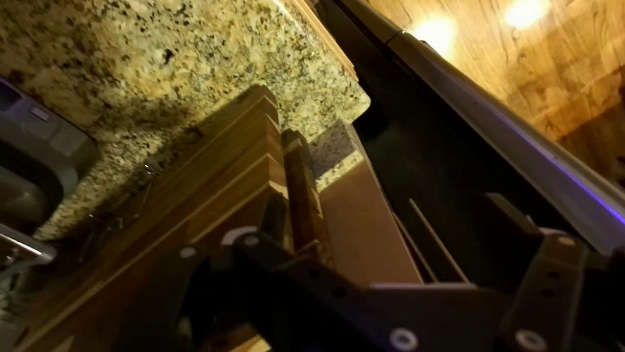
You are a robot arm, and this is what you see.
<question>Estimate depth: pixel x=234, y=179. Roughly is fine.</question>
<answer>About 37 cm.</answer>
<question>Pixel x=64, y=32 — depth? Roughly is fine.</question>
<answer>About 47 cm.</answer>
<question>Now determine: pixel x=291, y=151 or pixel x=569, y=197, which is farther from the camera?</question>
<answer>Pixel x=291, y=151 is further away.</answer>
